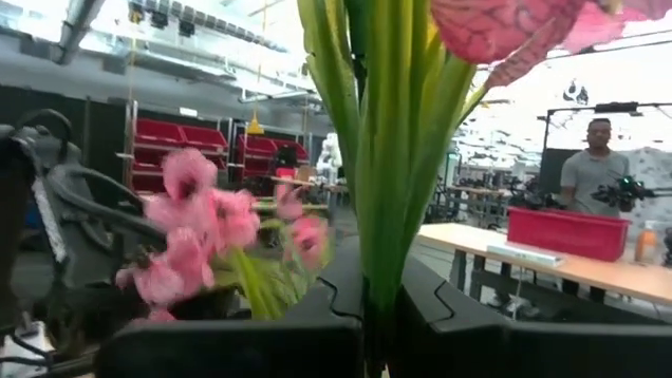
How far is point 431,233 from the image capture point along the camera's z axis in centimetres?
213.8

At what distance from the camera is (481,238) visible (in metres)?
2.08

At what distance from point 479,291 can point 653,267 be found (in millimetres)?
1034

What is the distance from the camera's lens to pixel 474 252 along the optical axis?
177.9cm

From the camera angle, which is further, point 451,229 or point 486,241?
point 451,229

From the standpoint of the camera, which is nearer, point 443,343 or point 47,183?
point 443,343

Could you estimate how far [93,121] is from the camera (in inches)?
138.19

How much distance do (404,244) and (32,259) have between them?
10.505 feet

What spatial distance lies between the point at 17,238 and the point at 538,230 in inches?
83.69

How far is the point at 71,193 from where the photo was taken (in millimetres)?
350

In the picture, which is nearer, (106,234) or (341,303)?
(341,303)

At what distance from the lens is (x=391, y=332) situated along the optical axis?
0.08m

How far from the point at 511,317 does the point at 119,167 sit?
3847mm

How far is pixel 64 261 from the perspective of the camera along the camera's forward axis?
0.31 meters

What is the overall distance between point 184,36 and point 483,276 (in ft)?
14.09

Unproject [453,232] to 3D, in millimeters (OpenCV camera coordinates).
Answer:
(762, 284, 2195)

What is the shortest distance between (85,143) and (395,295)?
14.022 feet

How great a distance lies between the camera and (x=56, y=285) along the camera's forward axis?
0.30m

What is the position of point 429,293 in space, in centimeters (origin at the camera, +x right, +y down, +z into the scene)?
(1.9, 2.1, 6.8)

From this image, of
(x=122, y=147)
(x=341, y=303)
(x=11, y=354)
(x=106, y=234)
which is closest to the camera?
(x=341, y=303)

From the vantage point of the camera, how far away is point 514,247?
5.892ft

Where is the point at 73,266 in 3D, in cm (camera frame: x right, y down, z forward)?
(-24.1, 7.1, 31.0)

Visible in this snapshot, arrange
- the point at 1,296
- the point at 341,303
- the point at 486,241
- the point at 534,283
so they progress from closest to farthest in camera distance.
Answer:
1. the point at 341,303
2. the point at 1,296
3. the point at 486,241
4. the point at 534,283
